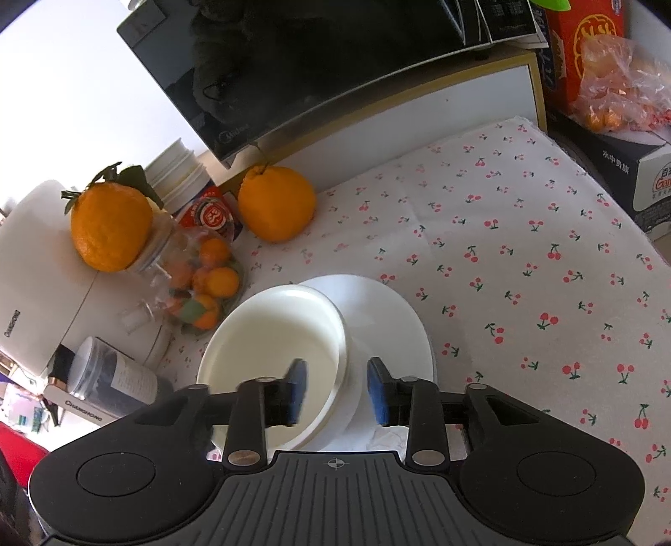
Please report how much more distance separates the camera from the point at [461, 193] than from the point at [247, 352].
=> 12.7 centimetres
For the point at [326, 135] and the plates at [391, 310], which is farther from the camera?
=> The point at [326, 135]
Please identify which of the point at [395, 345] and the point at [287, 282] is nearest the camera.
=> The point at [395, 345]
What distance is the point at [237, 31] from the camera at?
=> 25.7 centimetres
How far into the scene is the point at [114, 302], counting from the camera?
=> 31.5 centimetres
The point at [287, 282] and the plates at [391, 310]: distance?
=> 16.6 centimetres
